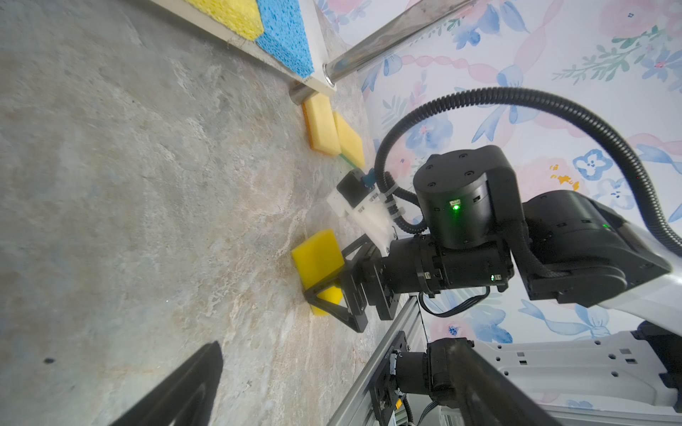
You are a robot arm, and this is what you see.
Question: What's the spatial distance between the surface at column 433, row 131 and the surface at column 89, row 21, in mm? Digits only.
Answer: 715

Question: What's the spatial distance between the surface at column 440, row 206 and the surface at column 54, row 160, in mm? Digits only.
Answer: 249

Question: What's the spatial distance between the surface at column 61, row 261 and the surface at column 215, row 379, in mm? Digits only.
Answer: 119

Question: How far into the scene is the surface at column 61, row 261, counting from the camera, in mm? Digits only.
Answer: 131

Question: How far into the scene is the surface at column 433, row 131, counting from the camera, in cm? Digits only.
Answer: 70

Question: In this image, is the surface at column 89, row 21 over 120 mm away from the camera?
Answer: yes

